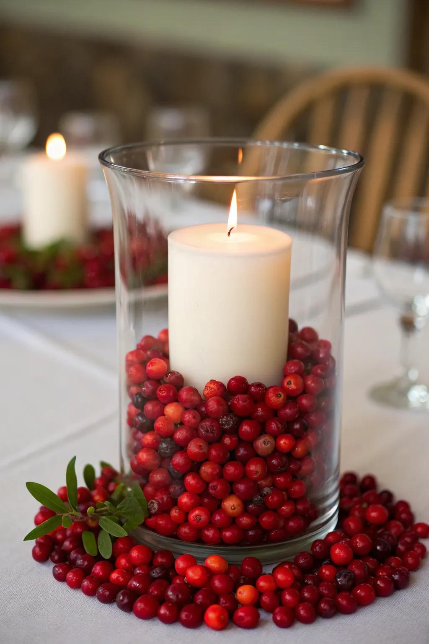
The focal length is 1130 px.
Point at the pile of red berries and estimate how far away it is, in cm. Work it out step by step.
Position in the image: (231, 444)
Opposite edges: (131, 463), (332, 424)
Apparent size = sqrt((332 - 131)^2 + (463 - 424)^2) = 205 px
Actual size ≈ 12.0 cm
Depth = focal length * actual size / apparent size = 1130 * 12.0 / 205 = 66.1 cm
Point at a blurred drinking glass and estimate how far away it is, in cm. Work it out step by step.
Position in the image: (177, 129)
Opposite edges: (177, 172), (178, 106)
Apparent size = sqrt((178 - 177)^2 + (172 - 106)^2) = 66 px
Actual size ≈ 10.5 cm
Depth = focal length * actual size / apparent size = 1130 * 10.5 / 66 = 179.8 cm
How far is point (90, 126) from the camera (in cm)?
177.8
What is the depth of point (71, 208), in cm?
121.7
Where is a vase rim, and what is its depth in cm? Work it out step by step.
Position in the image: (347, 154)
Opposite edges: (98, 158), (363, 162)
Apparent size = sqrt((363 - 98)^2 + (162 - 158)^2) = 265 px
Actual size ≈ 15.5 cm
Depth = focal length * actual size / apparent size = 1130 * 15.5 / 265 = 66.1 cm
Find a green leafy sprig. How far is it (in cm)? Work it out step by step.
Position in the image: (99, 512)
Opposite edges: (30, 493), (146, 515)
Apparent size = sqrt((146 - 30)^2 + (515 - 493)^2) = 118 px
Actual size ≈ 7.0 cm
Depth = focal length * actual size / apparent size = 1130 * 7.0 / 118 = 67.0 cm
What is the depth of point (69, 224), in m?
1.217
